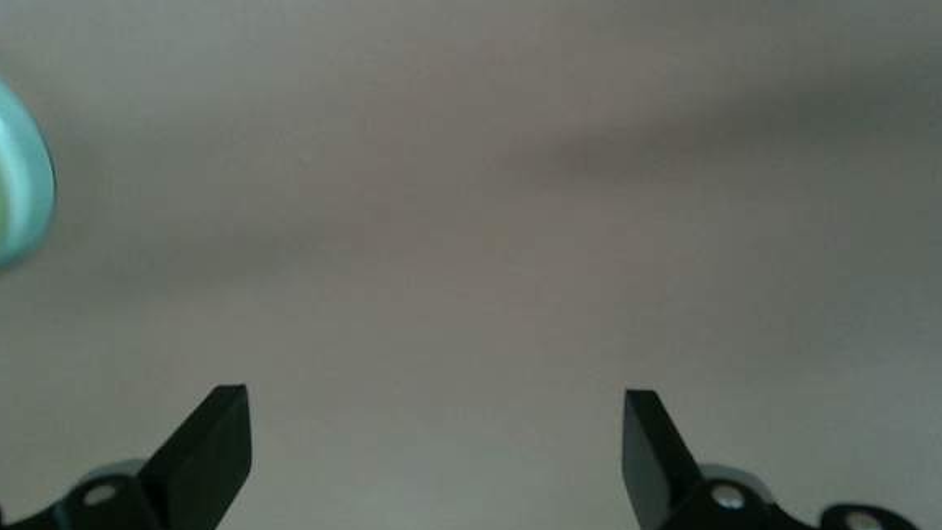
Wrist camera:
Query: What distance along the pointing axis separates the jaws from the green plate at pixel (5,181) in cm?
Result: Approximately 28.2 cm.
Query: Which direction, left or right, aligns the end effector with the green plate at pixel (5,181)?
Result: The green plate at pixel (5,181)? left.
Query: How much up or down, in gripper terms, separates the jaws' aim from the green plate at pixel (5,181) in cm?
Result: Just 2.2 cm up.
